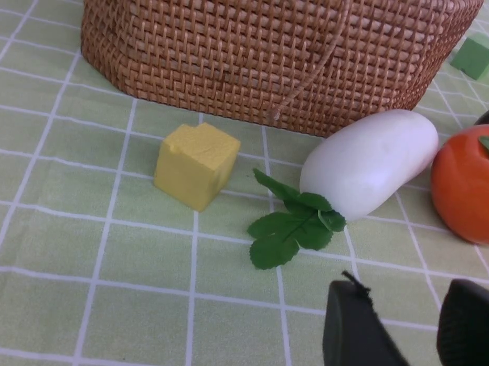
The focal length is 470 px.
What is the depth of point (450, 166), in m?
0.299
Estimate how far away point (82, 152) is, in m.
0.287
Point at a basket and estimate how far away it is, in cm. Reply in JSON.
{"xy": [296, 66], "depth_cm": 30.6}
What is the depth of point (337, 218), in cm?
26.3
